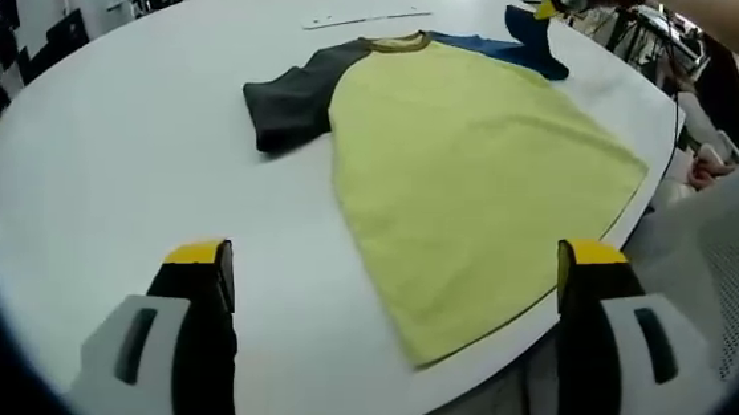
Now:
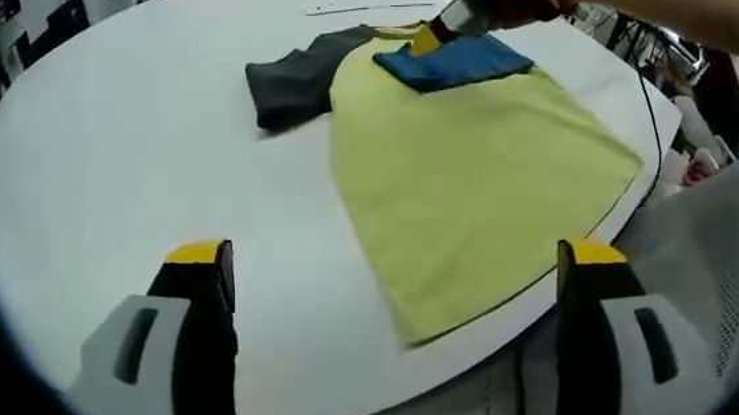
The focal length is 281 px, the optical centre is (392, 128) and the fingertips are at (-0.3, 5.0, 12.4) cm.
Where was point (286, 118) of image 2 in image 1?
[285, 140]
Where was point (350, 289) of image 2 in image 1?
[354, 310]
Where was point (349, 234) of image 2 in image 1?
[352, 255]
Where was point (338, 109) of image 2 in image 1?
[338, 128]
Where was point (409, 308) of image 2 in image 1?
[415, 329]
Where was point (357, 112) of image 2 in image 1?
[358, 130]
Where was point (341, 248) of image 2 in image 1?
[344, 270]
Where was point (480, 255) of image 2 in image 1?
[485, 274]
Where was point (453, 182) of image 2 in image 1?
[455, 200]
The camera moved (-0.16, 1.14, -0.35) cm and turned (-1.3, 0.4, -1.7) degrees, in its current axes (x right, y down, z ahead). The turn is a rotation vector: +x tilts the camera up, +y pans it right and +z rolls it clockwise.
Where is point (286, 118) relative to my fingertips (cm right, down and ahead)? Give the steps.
In image 1: (285, 140)
Lens distortion: too large to triangulate
Depth by eye ≈ 27.4 cm
Right of the camera ≈ -10.8 cm
Down from the camera ≈ -1.0 cm
From the fingertips = (right, down, depth) - fingertips = (-10.8, -1.0, 27.4) - (-0.3, 5.0, 12.4) = (-10.5, -6.0, 15.0) cm
Between the fingers? no
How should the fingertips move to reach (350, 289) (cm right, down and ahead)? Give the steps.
In image 1: (354, 310)
Lens distortion: too large to triangulate
Depth by eye ≈ 16.7 cm
Right of the camera ≈ -2.8 cm
Down from the camera ≈ 11.0 cm
From the fingertips = (right, down, depth) - fingertips = (-2.8, 11.0, 16.7) - (-0.3, 5.0, 12.4) = (-2.5, 6.0, 4.3) cm
Between the fingers? no
